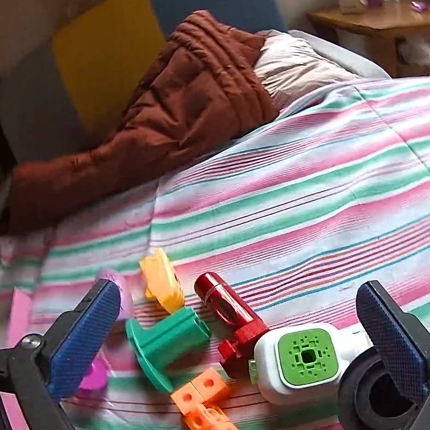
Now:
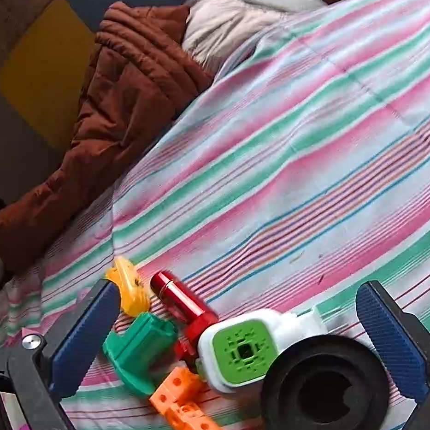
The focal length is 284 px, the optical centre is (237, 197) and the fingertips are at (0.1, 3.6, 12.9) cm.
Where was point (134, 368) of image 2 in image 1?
[158, 362]
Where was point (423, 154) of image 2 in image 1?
out of view
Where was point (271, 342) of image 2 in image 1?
[332, 351]
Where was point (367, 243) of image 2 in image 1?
[408, 286]
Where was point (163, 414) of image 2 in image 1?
[184, 413]
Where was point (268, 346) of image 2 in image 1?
[329, 354]
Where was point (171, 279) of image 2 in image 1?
[220, 283]
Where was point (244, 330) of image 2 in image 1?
[309, 337]
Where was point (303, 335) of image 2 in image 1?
[364, 348]
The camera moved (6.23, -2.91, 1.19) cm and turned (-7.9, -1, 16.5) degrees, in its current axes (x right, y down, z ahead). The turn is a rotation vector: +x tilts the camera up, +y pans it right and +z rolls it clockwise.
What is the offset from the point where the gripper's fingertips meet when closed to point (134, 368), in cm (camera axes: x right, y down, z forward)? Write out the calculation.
Same point in image 1: (158, 362)
Lens distortion: too large to triangulate
Depth ~ 19.1 cm
Right of the camera ~ -8.5 cm
Down from the camera ~ 14.0 cm
From the fingertips = (right, down, depth) - fingertips = (-8.5, 14.0, 19.1) - (0.1, 3.6, 12.9) = (-8.6, 10.4, 6.2) cm
Between the fingers? no
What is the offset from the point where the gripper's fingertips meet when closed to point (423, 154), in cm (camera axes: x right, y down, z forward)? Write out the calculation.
Same point in image 1: out of view, so can't triangulate
Depth ~ 18.9 cm
Right of the camera ~ 14.8 cm
Down from the camera ~ -3.4 cm
From the fingertips = (right, down, depth) - fingertips = (14.8, -3.4, 18.9) - (0.1, 3.6, 12.9) = (14.7, -7.0, 6.0) cm
Between the fingers? no
